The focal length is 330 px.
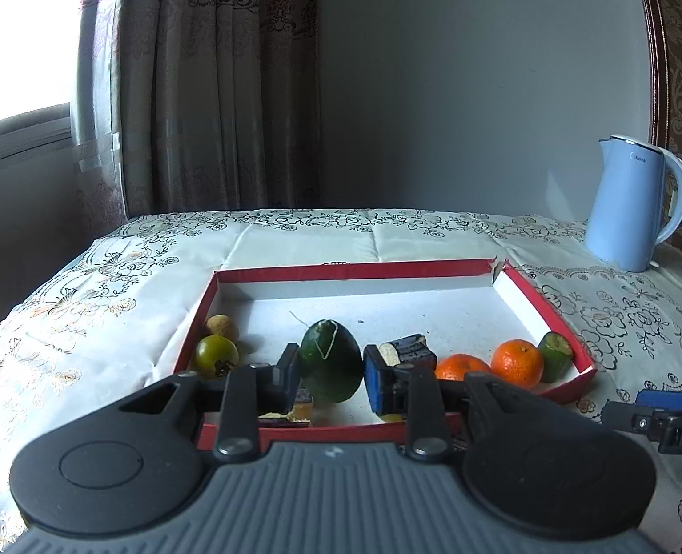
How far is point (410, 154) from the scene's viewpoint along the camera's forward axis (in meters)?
1.125

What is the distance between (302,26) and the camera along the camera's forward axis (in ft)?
3.258

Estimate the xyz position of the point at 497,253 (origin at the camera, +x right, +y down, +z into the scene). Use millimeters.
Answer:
(234, -35, 458)

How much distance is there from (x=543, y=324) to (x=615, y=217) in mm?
355

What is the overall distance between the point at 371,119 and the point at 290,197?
16.72 inches

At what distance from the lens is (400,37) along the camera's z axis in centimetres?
95.0

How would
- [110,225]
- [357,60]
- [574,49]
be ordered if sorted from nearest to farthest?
[110,225], [574,49], [357,60]

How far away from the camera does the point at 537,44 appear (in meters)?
0.742

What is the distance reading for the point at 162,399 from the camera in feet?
0.263

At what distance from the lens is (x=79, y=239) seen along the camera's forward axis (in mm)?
608

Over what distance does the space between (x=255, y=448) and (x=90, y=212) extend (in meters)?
0.786

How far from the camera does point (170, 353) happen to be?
0.257 metres

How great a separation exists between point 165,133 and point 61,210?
322 millimetres

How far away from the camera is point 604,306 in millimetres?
331

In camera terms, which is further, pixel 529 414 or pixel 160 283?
pixel 160 283

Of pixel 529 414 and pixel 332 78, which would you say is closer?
pixel 529 414

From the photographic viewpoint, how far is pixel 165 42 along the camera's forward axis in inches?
19.92

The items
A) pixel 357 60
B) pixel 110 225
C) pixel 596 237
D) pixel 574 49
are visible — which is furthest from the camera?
pixel 357 60

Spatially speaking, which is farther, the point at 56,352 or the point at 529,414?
the point at 56,352

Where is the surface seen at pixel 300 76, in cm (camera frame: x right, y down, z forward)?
(-15.1, -76.0, 108.4)

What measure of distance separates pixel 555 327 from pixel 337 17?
1.290m

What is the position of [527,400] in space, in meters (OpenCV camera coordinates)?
(0.050, 0.033, 0.074)

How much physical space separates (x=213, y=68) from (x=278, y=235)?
0.560 metres
